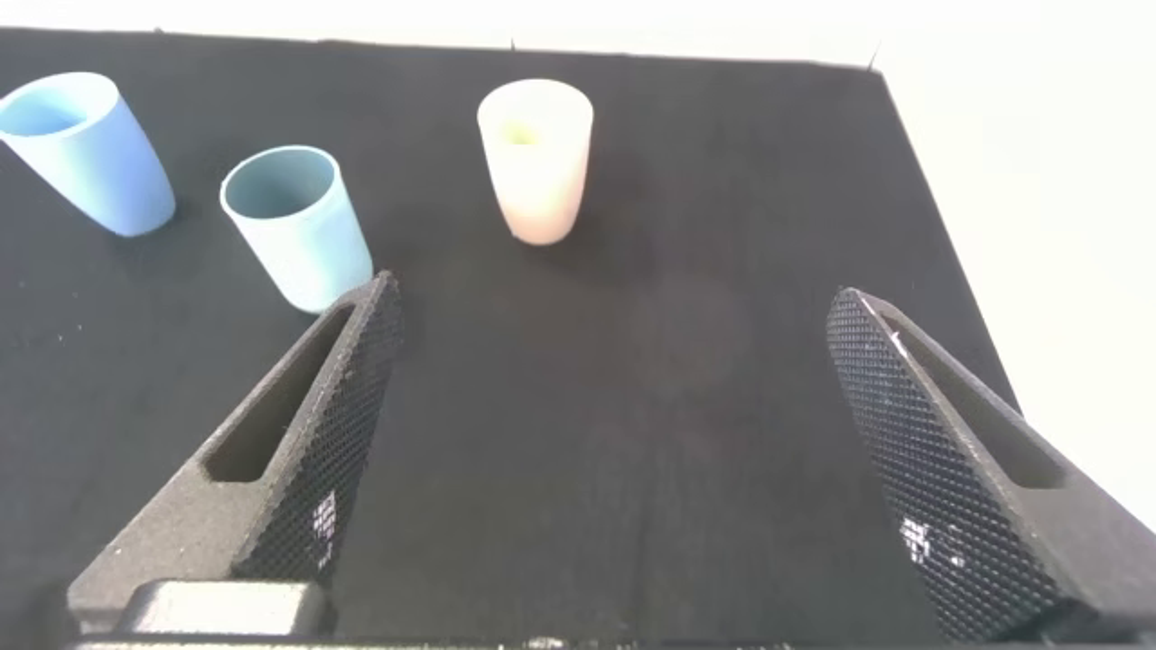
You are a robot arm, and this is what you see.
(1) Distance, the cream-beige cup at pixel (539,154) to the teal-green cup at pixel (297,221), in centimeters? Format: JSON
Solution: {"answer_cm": 15.7}
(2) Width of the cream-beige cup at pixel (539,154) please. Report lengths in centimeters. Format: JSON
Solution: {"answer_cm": 7.1}
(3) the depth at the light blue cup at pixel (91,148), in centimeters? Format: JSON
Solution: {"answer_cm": 40.6}
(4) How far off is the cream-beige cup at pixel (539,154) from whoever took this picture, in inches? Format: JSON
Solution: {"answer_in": 15.3}
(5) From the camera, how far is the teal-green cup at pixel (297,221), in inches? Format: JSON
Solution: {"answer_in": 13.8}
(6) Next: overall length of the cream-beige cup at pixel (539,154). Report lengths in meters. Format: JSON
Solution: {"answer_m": 0.121}
